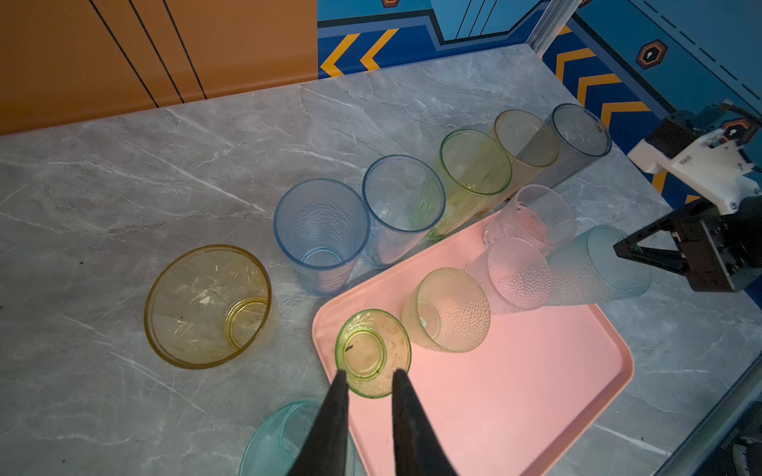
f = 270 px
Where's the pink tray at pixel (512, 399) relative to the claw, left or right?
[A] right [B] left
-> [A]
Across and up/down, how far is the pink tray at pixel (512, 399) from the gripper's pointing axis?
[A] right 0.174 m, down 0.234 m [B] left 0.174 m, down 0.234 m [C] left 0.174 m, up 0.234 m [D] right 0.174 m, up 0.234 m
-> [A]
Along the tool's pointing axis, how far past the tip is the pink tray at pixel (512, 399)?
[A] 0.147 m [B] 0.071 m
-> [A]
